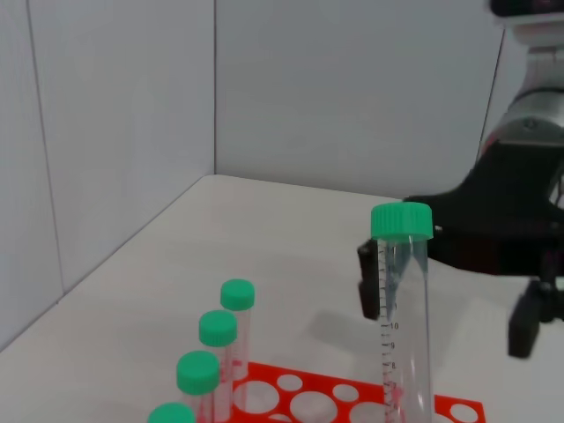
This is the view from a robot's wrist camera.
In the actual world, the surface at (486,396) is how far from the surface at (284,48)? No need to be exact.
~491 mm

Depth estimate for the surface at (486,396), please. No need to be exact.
~418 mm

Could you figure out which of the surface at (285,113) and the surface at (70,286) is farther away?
the surface at (285,113)

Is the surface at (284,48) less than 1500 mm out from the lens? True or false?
true

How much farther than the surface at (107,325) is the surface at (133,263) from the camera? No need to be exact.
~97 mm

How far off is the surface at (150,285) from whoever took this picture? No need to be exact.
~523 mm

